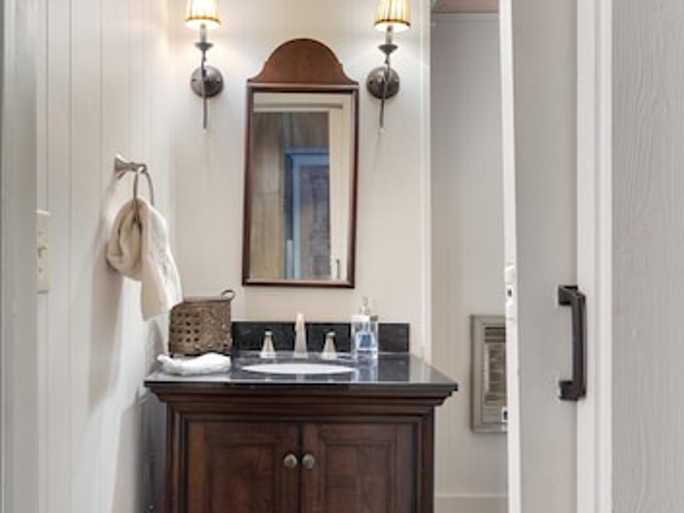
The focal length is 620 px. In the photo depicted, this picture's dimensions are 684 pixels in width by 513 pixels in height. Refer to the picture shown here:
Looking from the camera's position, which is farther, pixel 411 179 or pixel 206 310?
pixel 411 179

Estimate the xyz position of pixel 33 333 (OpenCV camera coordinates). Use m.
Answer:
(-0.39, 0.10, 0.74)

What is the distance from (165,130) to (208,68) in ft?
1.08

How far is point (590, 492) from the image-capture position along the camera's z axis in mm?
652

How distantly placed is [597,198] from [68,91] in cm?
96

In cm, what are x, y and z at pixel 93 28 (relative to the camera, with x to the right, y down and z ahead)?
(-55, -50, 134)

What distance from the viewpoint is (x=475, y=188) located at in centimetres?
304

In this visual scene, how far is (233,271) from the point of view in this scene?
7.98 feet

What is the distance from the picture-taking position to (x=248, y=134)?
2442 millimetres

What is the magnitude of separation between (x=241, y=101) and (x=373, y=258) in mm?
814

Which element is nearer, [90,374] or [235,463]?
[90,374]

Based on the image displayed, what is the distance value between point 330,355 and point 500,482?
1279mm

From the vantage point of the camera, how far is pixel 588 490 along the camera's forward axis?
2.15 feet

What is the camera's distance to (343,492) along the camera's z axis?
166 cm

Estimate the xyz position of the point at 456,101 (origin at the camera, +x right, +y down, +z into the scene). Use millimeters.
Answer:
(531, -734, 3064)

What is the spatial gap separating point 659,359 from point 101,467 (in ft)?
3.88

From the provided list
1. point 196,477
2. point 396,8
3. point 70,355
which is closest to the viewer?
point 70,355

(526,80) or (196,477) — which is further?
(196,477)

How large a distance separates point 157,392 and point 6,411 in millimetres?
1022

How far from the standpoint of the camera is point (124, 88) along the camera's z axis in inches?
64.9

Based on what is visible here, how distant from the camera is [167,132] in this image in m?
2.33

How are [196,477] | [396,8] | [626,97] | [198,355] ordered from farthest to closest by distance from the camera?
[396,8], [198,355], [196,477], [626,97]

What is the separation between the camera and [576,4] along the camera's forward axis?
2.32 ft
